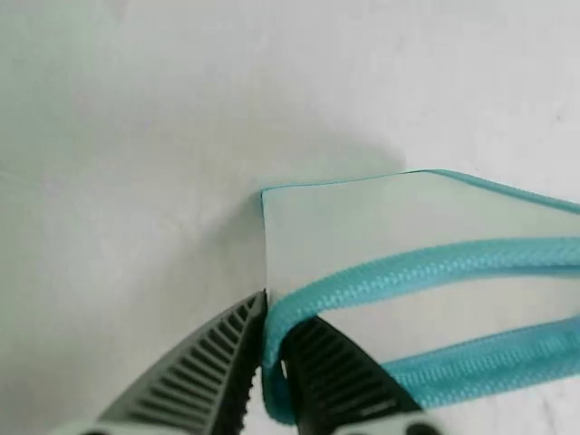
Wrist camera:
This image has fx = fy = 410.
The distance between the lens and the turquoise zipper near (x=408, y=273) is 4.9 inches.
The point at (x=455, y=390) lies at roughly 5.8 inches from the camera.
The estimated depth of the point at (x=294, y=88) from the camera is 11.8 inches.
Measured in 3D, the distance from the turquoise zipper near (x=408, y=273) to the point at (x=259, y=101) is 8.2 inches.
